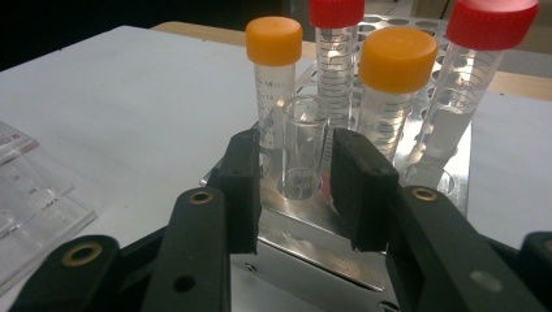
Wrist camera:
Width across the orange cap at pixel (272, 31), please. (Unit: centimetres) Roughly is fine.

2

Width across the orange-capped tube at pixel (399, 48), please. (Unit: centimetres) Roughly is fine.

2

how far away is the orange-capped tube at pixel (399, 48) from the camera in this shot
(Unit: centimetres) Roughly is fine.

8

What's the depth of the orange cap at pixel (272, 31) in this frame in centimetres? Roughly is fine.

10

How long is the orange-capped tube at pixel (399, 48) in reality in centimetres? Roughly is fine.

3

